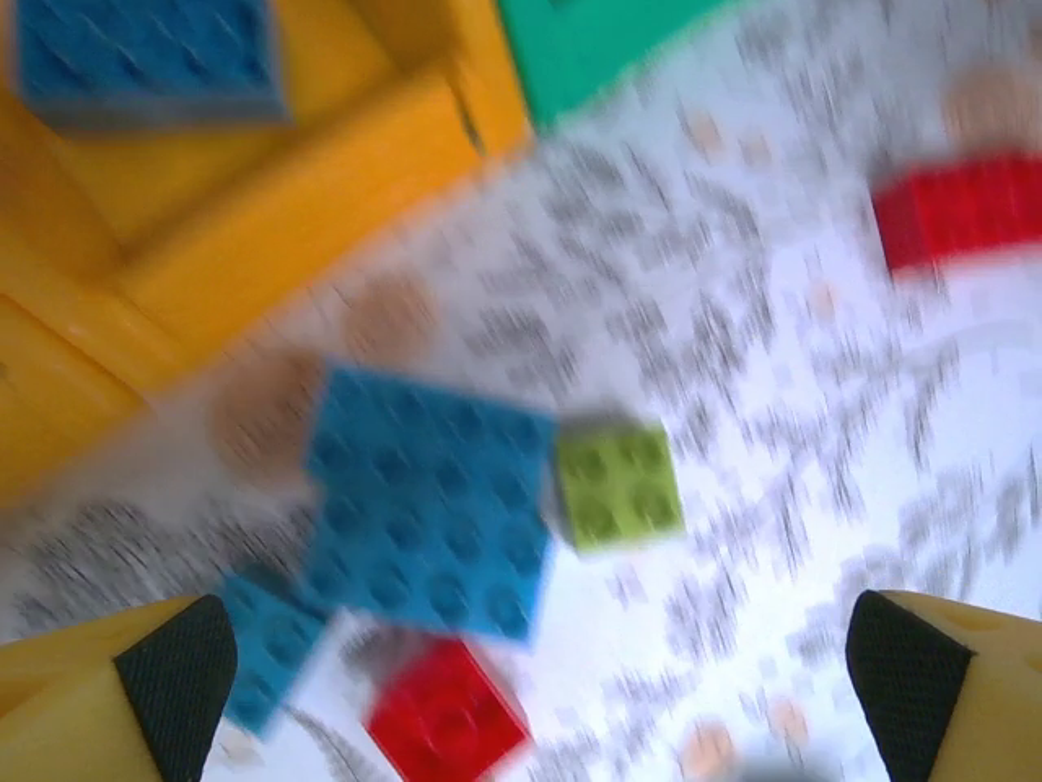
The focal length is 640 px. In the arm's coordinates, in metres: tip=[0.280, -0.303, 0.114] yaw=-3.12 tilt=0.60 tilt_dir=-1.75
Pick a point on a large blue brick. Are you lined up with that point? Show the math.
Large blue brick: at (432, 497)
Where the gripper would land if it went straight down: (500, 562)
Error right in the image ≈ -0.018 m
Error up in the image ≈ 0.017 m
Image right, in the arm's axes = (cos(yaw), sin(yaw)) = (cos(-3.12), sin(-3.12)) = (-1.000, -0.022)
Image up, in the arm's axes = (-sin(yaw), cos(yaw)) = (0.022, -1.000)
Move = error right · image right + error up · image up = -0.018 · (-1.000, -0.022) + 0.017 · (0.022, -1.000) = (0.018, -0.017) m
New position = tip + move = (0.280, -0.303) + (0.018, -0.017) = (0.298, -0.320) m
Length of the move = √(0.018² + (-0.017)²) = 0.025 m
Lined up (within 0.02 m)? 0.025 ≥ 0.02, so no
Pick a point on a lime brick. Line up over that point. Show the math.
Lime brick: at (616, 484)
Where the gripper would land if it went straight down: (500, 562)
Error right in the image ≈ 0.032 m
Error up in the image ≈ 0.019 m
Image right, in the arm's axes = (cos(yaw), sin(yaw)) = (cos(-3.12), sin(-3.12)) = (-1.000, -0.022)
Image up, in the arm's axes = (-sin(yaw), cos(yaw)) = (0.022, -1.000)
Move = error right · image right + error up · image up = 0.032 · (-1.000, -0.022) + 0.019 · (0.022, -1.000) = (-0.032, -0.020) m
New position = tip + move = (0.280, -0.303) + (-0.032, -0.020) = (0.248, -0.323) m
Length of the move = √((-0.032)² + (-0.020)²) = 0.038 m
Lined up already (within 0.02 m)? 0.038 ≥ 0.02, so no
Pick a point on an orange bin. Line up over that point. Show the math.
Orange bin: at (293, 180)
Where the gripper would land if it went straight down: (500, 562)
Error right in the image ≈ -0.050 m
Error up in the image ≈ 0.092 m
Image right, in the arm's axes = (cos(yaw), sin(yaw)) = (cos(-3.12), sin(-3.12)) = (-1.000, -0.022)
Image up, in the arm's axes = (-sin(yaw), cos(yaw)) = (0.022, -1.000)
Move = error right · image right + error up · image up = -0.050 · (-1.000, -0.022) + 0.092 · (0.022, -1.000) = (0.052, -0.091) m
New position = tip + move = (0.280, -0.303) + (0.052, -0.091) = (0.332, -0.394) m
Length of the move = √(0.052² + (-0.091)²) = 0.105 m
Lined up already (within 0.02 m)? 0.105 ≥ 0.02, so no
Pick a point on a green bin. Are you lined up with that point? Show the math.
Green bin: at (603, 41)
Where the gripper would land if it went straight down: (500, 562)
Error right in the image ≈ 0.027 m
Error up in the image ≈ 0.135 m
Image right, in the arm's axes = (cos(yaw), sin(yaw)) = (cos(-3.12), sin(-3.12)) = (-1.000, -0.022)
Image up, in the arm's axes = (-sin(yaw), cos(yaw)) = (0.022, -1.000)
Move = error right · image right + error up · image up = 0.027 · (-1.000, -0.022) + 0.135 · (0.022, -1.000) = (-0.024, -0.136) m
New position = tip + move = (0.280, -0.303) + (-0.024, -0.136) = (0.256, -0.439) m
Length of the move = √((-0.024)² + (-0.136)²) = 0.138 m
Lined up (within 0.02 m)? 0.138 ≥ 0.02, so no
